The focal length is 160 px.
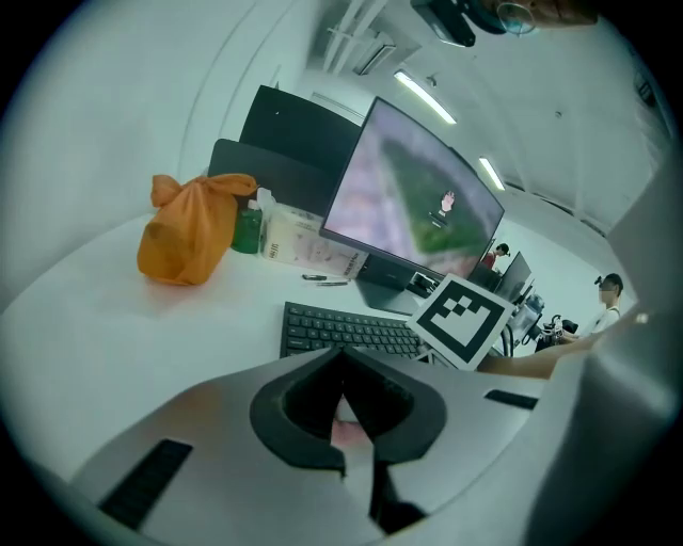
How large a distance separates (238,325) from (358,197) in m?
0.317

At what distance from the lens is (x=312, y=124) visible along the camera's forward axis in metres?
0.399

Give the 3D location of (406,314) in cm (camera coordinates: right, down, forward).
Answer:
(18.3, 12.2, 42.0)

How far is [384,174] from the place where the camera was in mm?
302

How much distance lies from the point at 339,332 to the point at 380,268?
0.288 m

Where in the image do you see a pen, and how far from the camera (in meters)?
[334,284], 0.413 meters

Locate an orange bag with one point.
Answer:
(190,228)

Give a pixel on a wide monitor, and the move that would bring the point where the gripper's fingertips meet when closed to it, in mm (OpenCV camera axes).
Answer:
(416, 198), offset (170, -219, 226)

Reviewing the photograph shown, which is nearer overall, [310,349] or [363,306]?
[310,349]

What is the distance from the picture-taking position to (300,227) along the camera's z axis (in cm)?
36.3

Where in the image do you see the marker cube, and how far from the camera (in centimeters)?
(464,319), 10.1 centimeters

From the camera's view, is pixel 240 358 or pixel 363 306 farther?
pixel 363 306

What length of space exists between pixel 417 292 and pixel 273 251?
21.29 inches

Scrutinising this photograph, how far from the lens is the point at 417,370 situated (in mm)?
70

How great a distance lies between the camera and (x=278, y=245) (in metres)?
0.377

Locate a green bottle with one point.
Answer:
[249,228]

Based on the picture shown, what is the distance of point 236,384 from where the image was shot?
0.056m

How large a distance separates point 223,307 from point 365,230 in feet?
1.025

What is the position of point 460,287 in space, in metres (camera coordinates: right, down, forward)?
(0.102, 0.015, 0.117)

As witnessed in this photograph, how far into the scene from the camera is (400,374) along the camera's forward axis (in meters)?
0.068

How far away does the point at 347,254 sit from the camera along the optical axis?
43.9 cm

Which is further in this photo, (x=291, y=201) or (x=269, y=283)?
(x=291, y=201)
